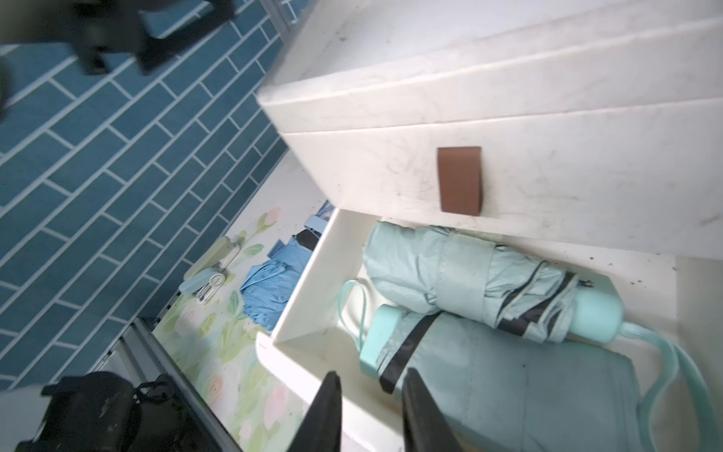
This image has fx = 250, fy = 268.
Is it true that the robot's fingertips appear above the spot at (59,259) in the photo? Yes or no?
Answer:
No
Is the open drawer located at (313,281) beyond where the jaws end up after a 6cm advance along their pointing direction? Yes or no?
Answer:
Yes
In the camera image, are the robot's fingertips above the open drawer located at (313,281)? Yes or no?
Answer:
No
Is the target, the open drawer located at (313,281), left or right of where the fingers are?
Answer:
Left
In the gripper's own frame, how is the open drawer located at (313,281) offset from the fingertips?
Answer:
Left by 4.5cm, down by 4.2cm, forward by 11.3cm
